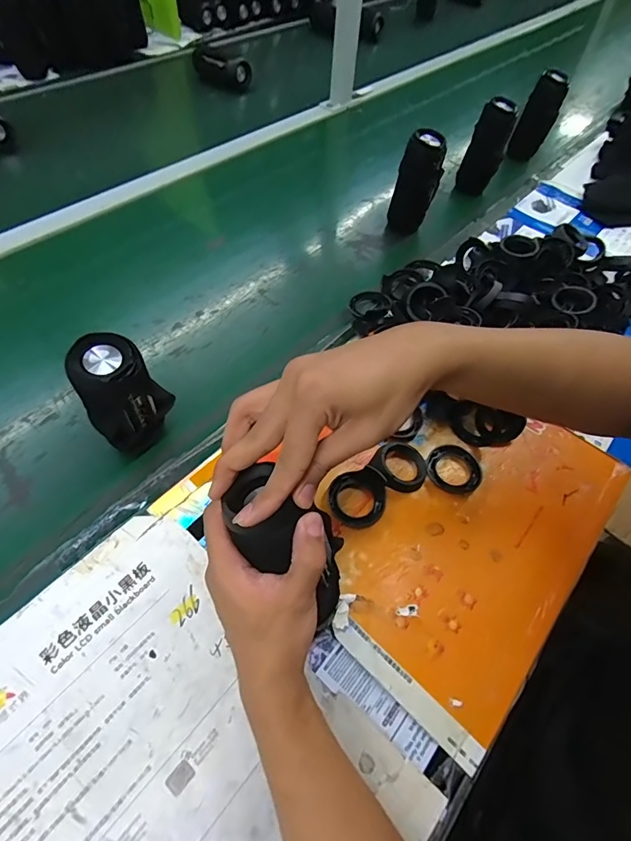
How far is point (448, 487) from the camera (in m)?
0.480
